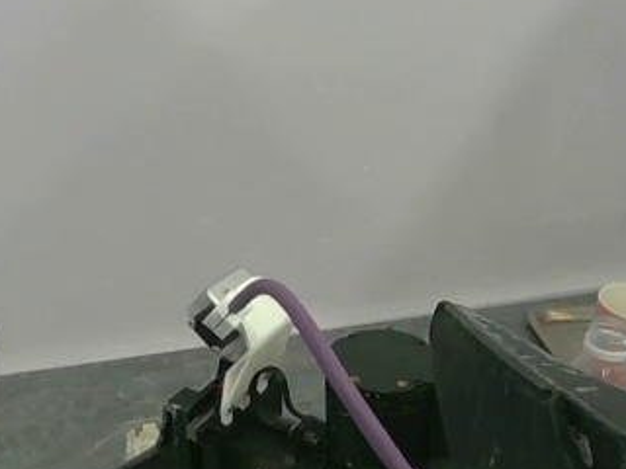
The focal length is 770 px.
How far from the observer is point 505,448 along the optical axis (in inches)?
4.68

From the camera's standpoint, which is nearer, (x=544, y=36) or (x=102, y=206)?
(x=102, y=206)

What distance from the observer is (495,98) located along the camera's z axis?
36.73 inches

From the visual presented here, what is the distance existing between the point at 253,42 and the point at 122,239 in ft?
0.863

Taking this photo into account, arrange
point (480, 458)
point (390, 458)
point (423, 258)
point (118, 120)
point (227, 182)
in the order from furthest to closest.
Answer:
point (423, 258) → point (227, 182) → point (118, 120) → point (390, 458) → point (480, 458)

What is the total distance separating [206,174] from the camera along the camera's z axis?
0.855 m

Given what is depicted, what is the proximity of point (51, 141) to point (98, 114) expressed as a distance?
57mm

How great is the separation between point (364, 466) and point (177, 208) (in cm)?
52.1

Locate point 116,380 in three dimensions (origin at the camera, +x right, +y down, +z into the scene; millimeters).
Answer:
(-223, 165, 851)

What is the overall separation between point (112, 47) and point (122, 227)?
0.202 metres

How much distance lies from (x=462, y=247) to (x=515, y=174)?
11.0cm

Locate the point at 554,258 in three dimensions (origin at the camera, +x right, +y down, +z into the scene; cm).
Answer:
(31.7, 3.2, 106.2)

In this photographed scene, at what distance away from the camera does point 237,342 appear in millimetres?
413

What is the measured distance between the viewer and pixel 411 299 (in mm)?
1015

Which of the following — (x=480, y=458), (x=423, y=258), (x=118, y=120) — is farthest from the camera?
(x=423, y=258)

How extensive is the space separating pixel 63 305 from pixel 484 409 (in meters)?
0.802

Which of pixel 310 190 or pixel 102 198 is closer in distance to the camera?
pixel 102 198

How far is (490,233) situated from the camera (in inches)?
39.81

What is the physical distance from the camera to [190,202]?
0.862 meters

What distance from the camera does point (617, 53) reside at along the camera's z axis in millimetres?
959

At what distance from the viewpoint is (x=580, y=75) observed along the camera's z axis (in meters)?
0.956

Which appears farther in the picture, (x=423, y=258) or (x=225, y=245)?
(x=423, y=258)

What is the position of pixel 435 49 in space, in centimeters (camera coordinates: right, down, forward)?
(13.5, -20.8, 88.2)
